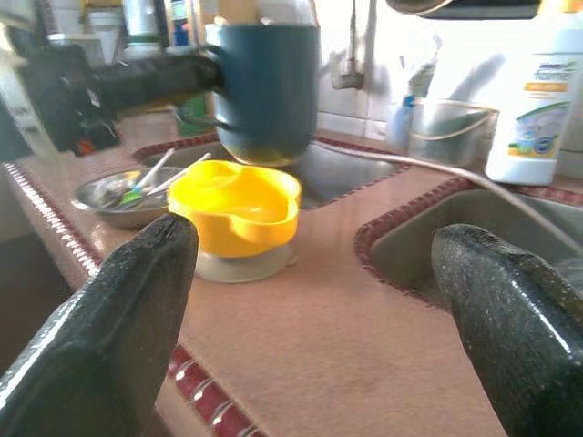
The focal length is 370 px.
How far is the surface at <483, 137> away from the surface at <545, 114>?
Answer: approximately 81 millimetres
What's the z-distance of the surface at <480, 347> from the camera?
Answer: approximately 76 millimetres
Camera-wise, the surface at <373, 208> or the surface at <484, 128>, which is closer?
Answer: the surface at <373, 208>
Is the surface at <483, 137> nearer to the camera than the surface at <545, 114>, or the other way round?
Answer: the surface at <545, 114>
Depth reading at the surface at <363, 212>?
Answer: approximately 412 millimetres
